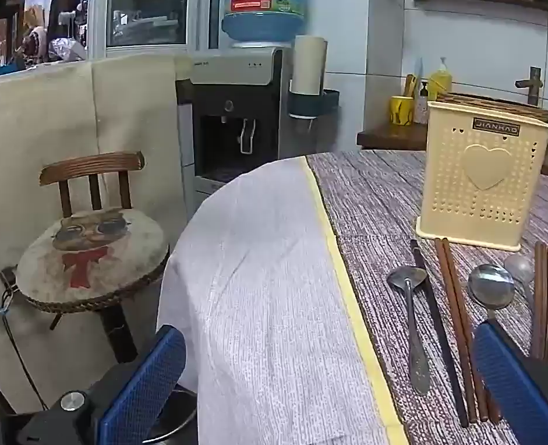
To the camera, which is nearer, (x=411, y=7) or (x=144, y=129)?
(x=144, y=129)

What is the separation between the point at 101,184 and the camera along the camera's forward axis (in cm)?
80.9

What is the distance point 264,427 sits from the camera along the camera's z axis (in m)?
0.188

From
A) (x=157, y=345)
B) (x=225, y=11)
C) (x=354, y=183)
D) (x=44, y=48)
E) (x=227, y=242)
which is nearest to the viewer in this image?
(x=157, y=345)

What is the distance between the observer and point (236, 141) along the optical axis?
41.70 inches

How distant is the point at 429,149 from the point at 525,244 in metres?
0.181

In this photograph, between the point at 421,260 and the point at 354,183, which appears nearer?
the point at 421,260

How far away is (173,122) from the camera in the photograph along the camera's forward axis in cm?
107.0

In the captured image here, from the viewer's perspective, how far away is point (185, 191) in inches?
46.85

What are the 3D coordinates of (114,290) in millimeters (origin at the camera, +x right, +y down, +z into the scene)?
(-256, 105, 521)

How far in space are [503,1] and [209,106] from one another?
3.710 ft

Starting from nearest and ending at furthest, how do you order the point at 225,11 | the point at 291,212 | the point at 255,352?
the point at 255,352
the point at 291,212
the point at 225,11

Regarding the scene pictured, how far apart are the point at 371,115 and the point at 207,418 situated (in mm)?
1087

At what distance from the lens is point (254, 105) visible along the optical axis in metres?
0.956

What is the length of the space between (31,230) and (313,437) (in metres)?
0.837

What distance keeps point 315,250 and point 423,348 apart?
0.167 meters

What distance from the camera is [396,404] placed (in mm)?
189

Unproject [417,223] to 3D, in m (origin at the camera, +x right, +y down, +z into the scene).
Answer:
(0.176, 0.001, 0.417)

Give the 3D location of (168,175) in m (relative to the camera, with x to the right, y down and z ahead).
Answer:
(-0.340, -0.147, 1.100)

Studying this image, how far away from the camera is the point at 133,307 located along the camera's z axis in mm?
938

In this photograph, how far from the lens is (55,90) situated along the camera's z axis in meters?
0.717

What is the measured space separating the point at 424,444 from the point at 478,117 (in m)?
0.307

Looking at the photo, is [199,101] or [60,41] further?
[199,101]
